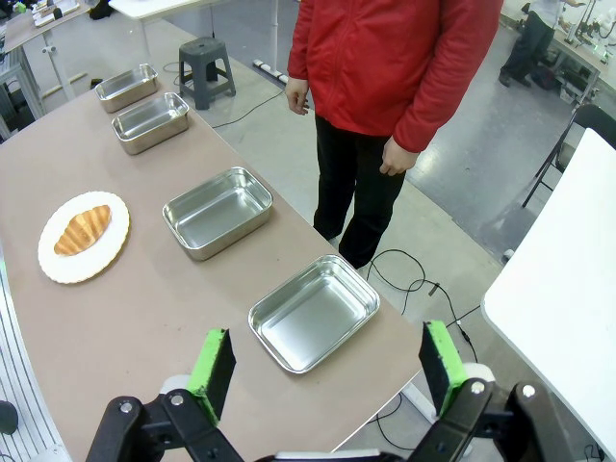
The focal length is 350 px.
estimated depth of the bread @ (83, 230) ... 581 millimeters
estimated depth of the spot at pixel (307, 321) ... 557 millimeters
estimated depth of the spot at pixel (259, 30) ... 3146 millimeters
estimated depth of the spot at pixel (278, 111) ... 2329 millimeters
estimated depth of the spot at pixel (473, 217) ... 1902 millimeters
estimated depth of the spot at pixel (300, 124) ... 2261 millimeters
